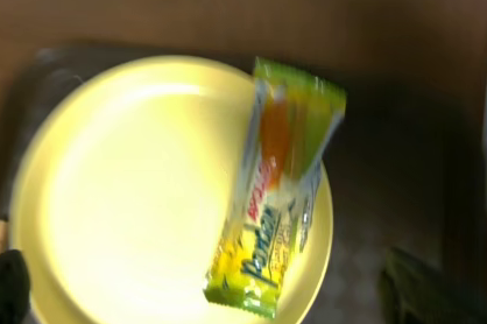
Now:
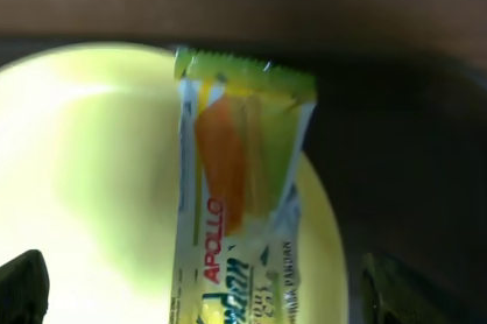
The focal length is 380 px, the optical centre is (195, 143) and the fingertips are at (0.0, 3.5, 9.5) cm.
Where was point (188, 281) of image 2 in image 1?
[237, 213]
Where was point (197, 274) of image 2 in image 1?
[243, 210]
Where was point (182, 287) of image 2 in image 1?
[233, 216]
